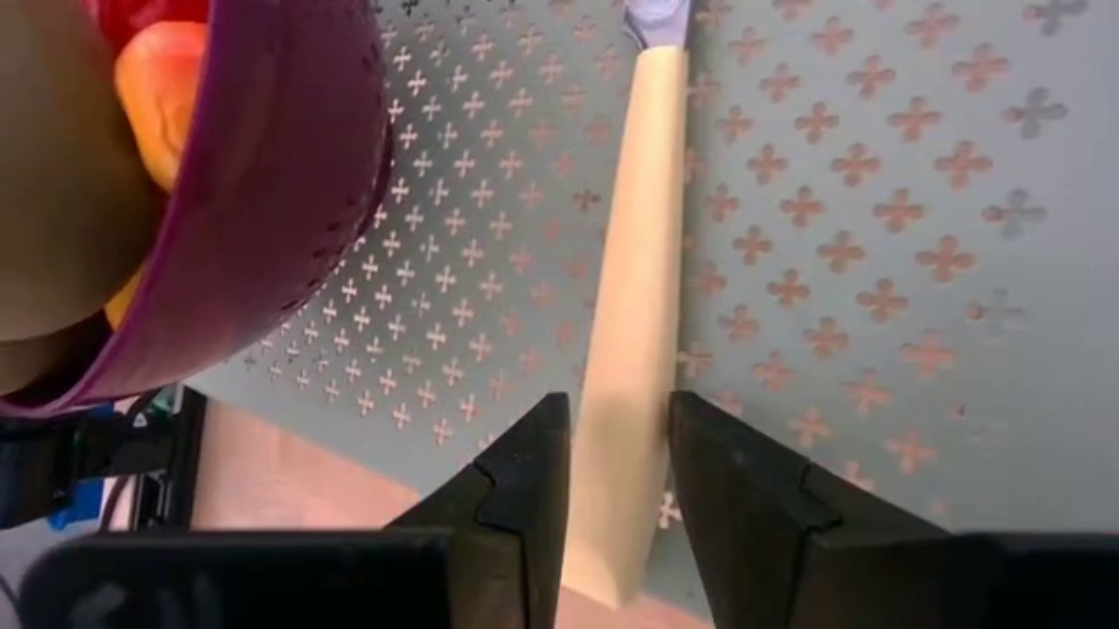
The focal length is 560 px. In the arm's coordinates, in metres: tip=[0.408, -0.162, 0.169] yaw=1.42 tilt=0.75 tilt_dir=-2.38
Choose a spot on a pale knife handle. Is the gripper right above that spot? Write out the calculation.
Pale knife handle: at (619, 451)
Where the gripper would land: (625, 411)
Offset right in the picture ≈ -0.001 m
Offset up in the picture ≈ -0.007 m
Picture right, in the arm's axes = (cos(yaw), sin(yaw)) = (cos(1.42), sin(1.42)) = (0.150, 0.989)
Picture up, in the arm's axes = (-sin(yaw), cos(yaw)) = (-0.989, 0.150)
Move = offset right * picture right + offset up * picture up = -0.001 * (0.150, 0.989) + (-0.007) * (-0.989, 0.150) = (0.007, -0.002) m
Goal = tip + move = (0.408, -0.162) + (0.007, -0.002) = (0.415, -0.164) m
Distance to move = sqrt(0.007^2 + (-0.002)^2) = 0.007 m
Lined up (within 0.02 m)? 0.007 < 0.02, so yes
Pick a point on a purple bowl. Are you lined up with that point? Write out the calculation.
Purple bowl: at (277, 193)
Where the gripper would land: (625, 411)
Offset right in the picture ≈ -0.049 m
Offset up in the picture ≈ 0.042 m
Picture right, in the arm's axes = (cos(yaw), sin(yaw)) = (cos(1.42), sin(1.42)) = (0.150, 0.989)
Picture up, in the arm's axes = (-sin(yaw), cos(yaw)) = (-0.989, 0.150)
Move = offset right * picture right + offset up * picture up = -0.049 * (0.150, 0.989) + 0.042 * (-0.989, 0.150) = (-0.049, -0.042) m
Goal = tip + move = (0.408, -0.162) + (-0.049, -0.042) = (0.359, -0.204) m
Distance to move = sqrt((-0.049)^2 + (-0.042)^2) = 0.065 m
Lined up (within 0.02 m)? 0.065 >= 0.02, so no
